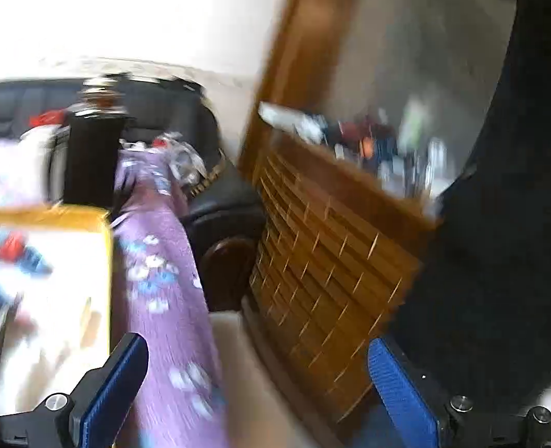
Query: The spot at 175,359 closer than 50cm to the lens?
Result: yes
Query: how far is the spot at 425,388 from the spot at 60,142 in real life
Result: approx. 486mm
